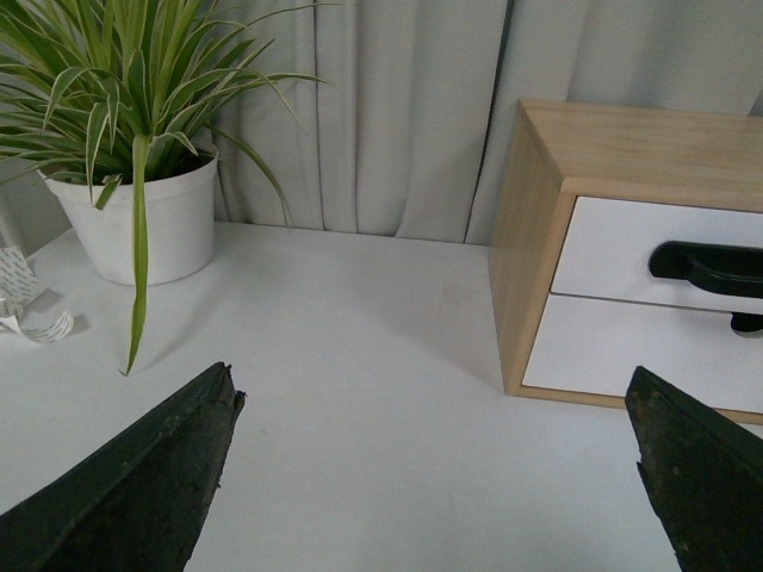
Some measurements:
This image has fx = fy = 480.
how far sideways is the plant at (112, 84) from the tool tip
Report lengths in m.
Just about 0.219 m left.

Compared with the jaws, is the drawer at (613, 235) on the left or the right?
Right.

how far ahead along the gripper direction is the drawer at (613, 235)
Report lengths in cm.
About 22.8 cm, forward only.

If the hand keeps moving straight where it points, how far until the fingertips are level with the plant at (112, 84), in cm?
Looks like 32.1 cm.

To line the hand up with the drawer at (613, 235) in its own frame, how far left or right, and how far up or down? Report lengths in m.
Move 0.153 m right and 0.064 m down.

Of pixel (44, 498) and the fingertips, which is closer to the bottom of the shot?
Pixel (44, 498) is nearer the bottom of the shot than the fingertips.

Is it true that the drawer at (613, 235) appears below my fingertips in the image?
No.

